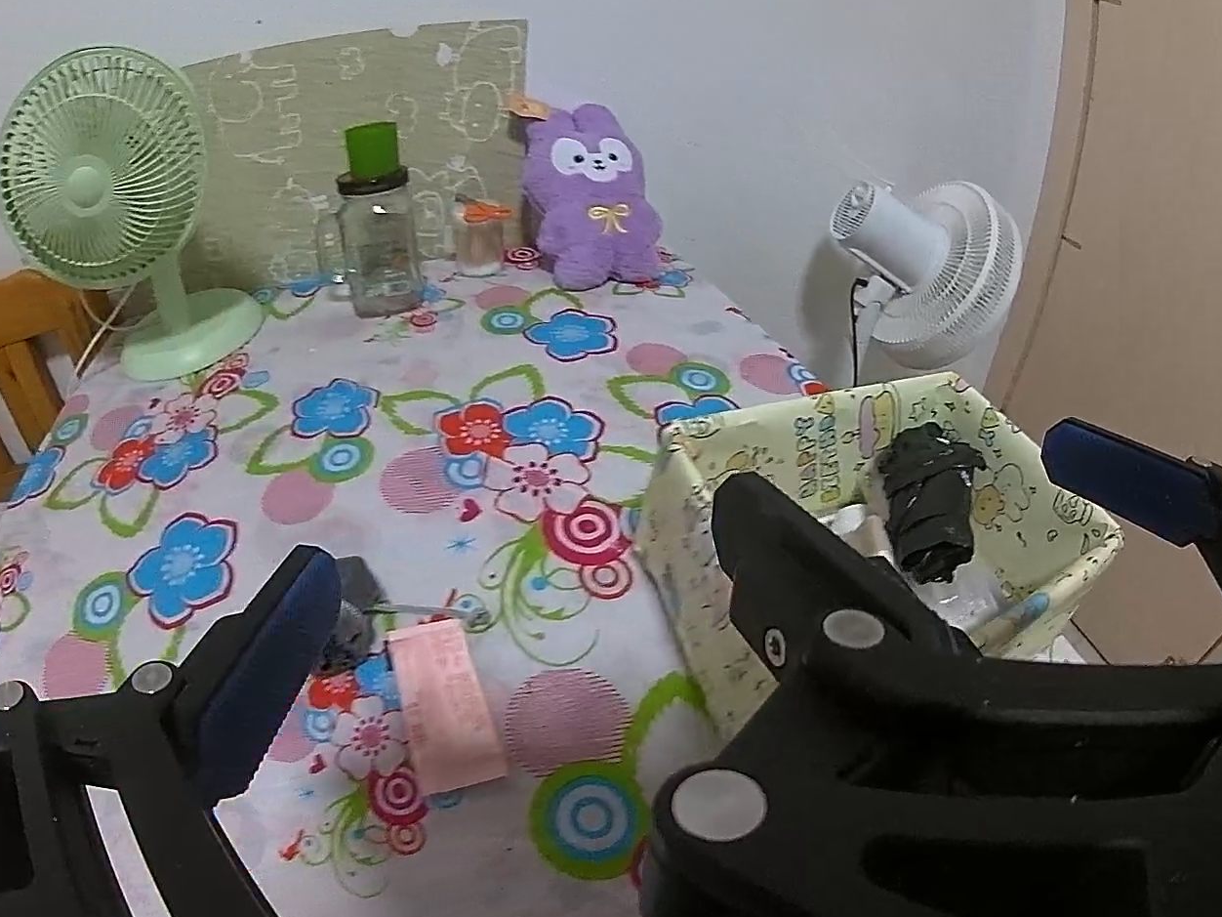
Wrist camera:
Is a rightward sweep from the image centre the one that risks meeting the green desk fan? No.
If a cloth were dragged sideways across the view toward the right, which would be the final one it met, the green desk fan or the purple plush bunny? The purple plush bunny.
